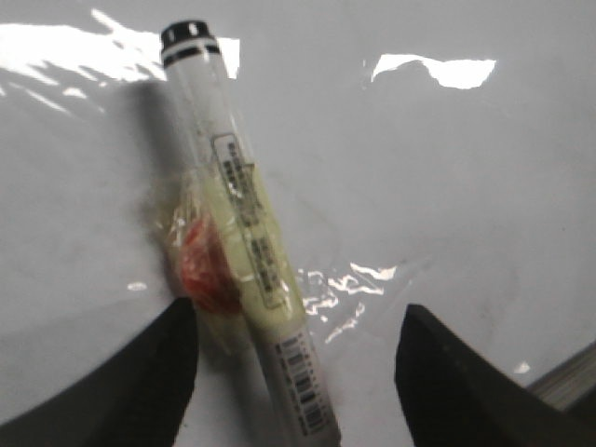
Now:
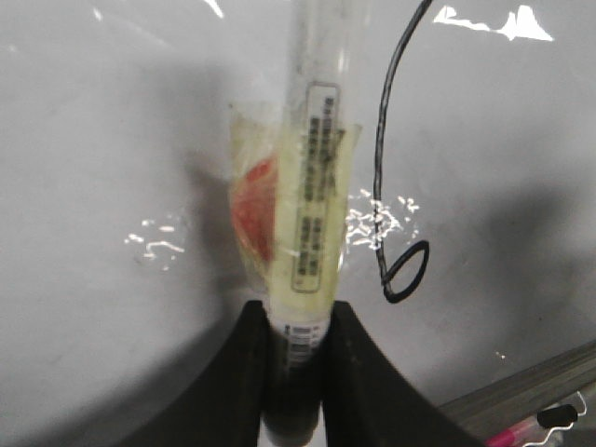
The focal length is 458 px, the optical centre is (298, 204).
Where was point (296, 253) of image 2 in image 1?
moved
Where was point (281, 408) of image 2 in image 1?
moved
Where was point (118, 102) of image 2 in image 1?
out of view
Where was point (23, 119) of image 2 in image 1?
out of view
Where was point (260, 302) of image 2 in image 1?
on the gripper
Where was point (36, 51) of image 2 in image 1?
out of view
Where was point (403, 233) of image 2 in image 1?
hidden
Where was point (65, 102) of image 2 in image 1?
out of view
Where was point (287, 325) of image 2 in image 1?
moved
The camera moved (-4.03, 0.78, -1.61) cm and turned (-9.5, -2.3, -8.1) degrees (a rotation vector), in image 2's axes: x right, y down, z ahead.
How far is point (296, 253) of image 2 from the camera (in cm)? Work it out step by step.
Match in image 1: it moved, so can't triangulate
Estimated depth ≈ 9.9 cm
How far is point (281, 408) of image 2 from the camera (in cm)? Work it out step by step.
Match in image 1: it moved, so can't triangulate
Estimated depth ≈ 10.1 cm
